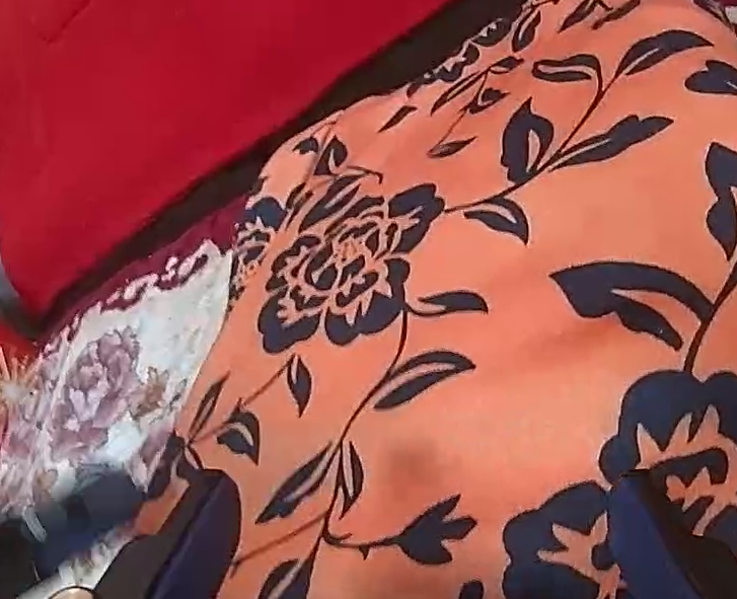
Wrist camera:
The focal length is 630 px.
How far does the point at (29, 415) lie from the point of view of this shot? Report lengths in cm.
64.4 cm
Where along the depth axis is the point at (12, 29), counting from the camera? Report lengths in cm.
58.1 cm
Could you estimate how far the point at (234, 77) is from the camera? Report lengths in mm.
465 mm
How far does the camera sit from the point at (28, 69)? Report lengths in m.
0.591 m
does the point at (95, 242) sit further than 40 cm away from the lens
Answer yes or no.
Yes
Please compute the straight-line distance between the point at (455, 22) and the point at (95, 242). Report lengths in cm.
46.7 cm
